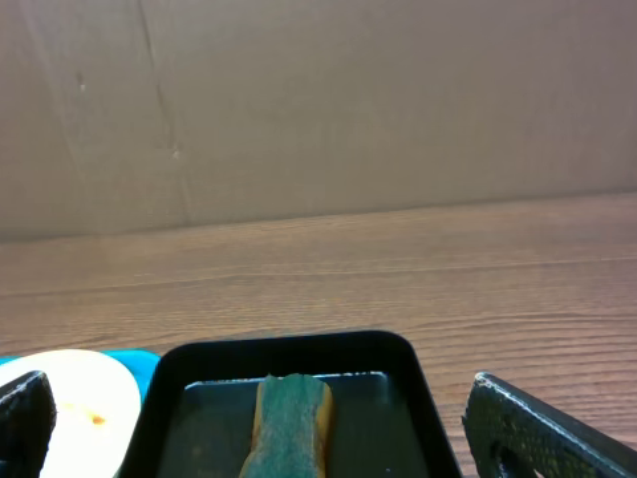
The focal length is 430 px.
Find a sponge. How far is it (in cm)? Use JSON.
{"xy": [291, 418], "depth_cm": 27.5}
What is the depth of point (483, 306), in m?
0.402
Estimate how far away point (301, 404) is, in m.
0.285
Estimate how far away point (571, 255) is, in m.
0.460
